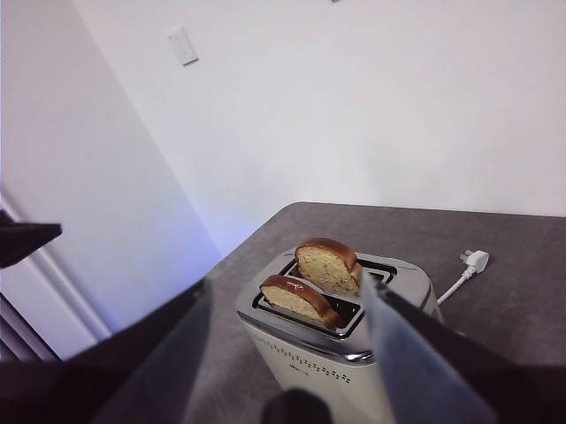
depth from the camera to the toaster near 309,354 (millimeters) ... 439
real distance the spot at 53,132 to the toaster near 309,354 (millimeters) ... 1263
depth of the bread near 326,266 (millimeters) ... 515
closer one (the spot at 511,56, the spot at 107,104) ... spot at 511,56
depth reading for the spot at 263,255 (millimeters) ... 1015
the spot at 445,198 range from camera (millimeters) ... 870
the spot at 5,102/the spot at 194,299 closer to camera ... spot at 194,299
